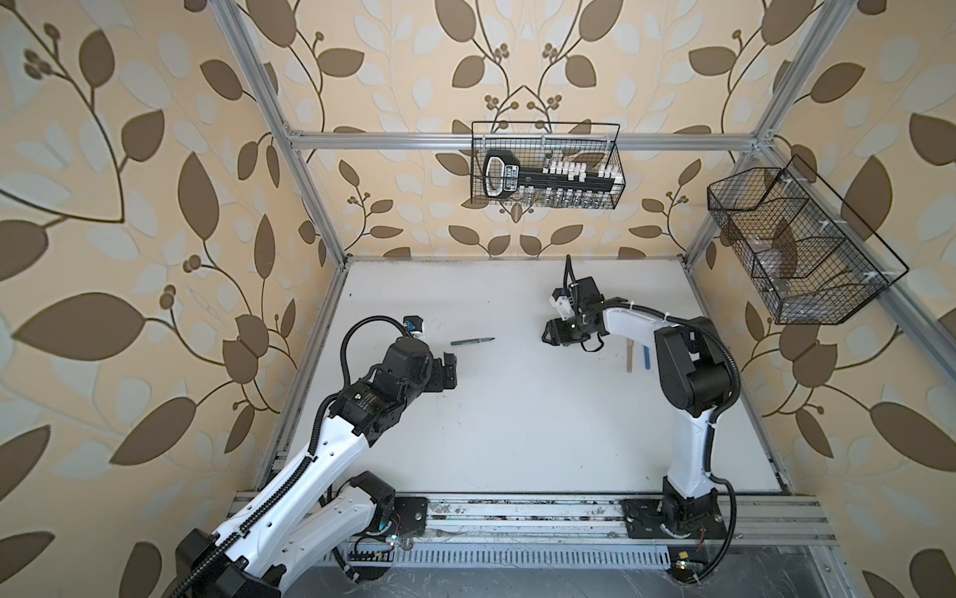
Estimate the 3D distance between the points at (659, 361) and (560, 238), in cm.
69.1
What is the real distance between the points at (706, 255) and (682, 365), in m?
0.800
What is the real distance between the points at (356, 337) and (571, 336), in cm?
50.3
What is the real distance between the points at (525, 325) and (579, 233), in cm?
36.9
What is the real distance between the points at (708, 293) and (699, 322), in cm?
70.7
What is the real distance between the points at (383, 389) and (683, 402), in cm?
45.7
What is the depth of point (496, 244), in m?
1.220
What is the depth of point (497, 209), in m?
1.117
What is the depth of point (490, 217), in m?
1.137
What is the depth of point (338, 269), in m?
1.263
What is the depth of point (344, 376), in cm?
61.0
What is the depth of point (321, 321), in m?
1.134
